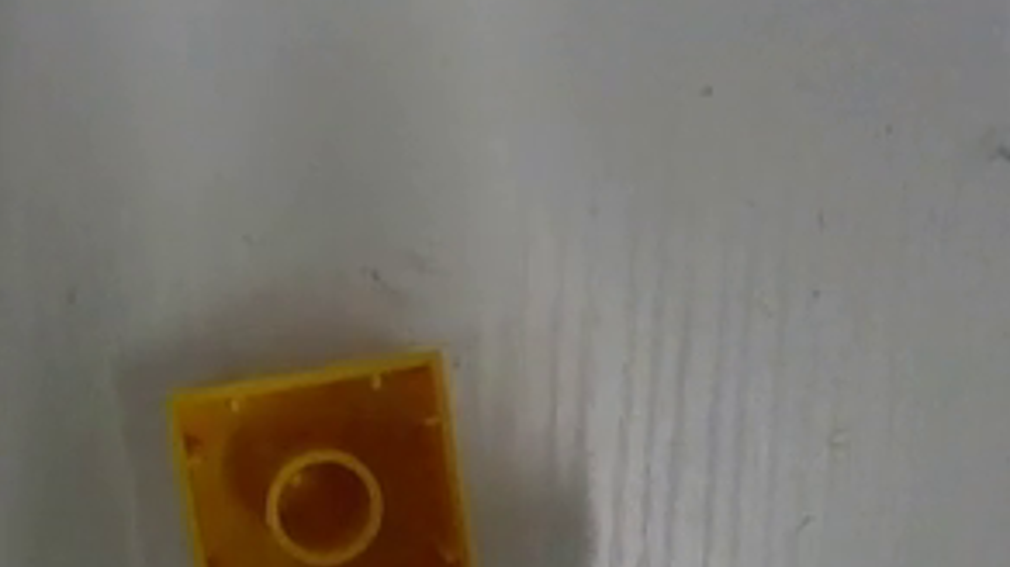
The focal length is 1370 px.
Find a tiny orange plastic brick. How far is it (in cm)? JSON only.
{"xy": [319, 475], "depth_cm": 15.6}
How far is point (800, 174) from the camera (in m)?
0.179
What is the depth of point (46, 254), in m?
0.167
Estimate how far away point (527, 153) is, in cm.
17.4
